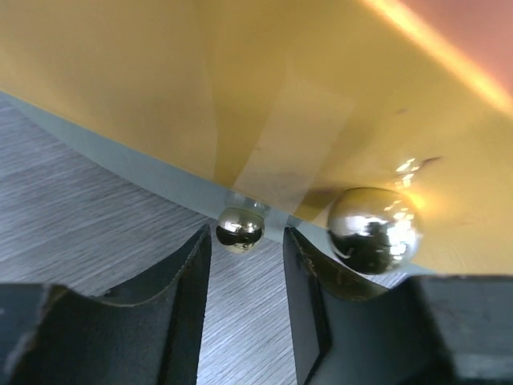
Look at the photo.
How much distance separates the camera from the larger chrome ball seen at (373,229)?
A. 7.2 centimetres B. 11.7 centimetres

A

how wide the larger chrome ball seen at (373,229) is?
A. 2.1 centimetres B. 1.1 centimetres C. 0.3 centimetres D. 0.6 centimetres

A

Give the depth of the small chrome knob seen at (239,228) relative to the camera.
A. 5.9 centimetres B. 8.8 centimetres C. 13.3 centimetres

C

